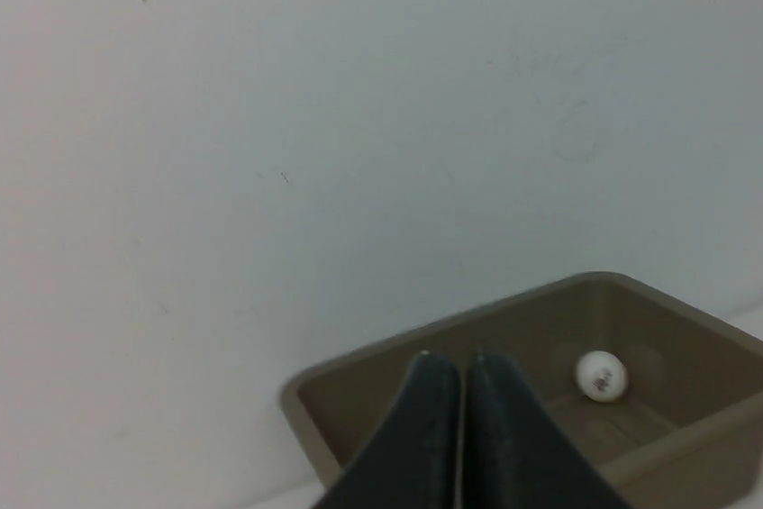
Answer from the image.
breadth of the ball located at (603, 377) = 3.7 cm.
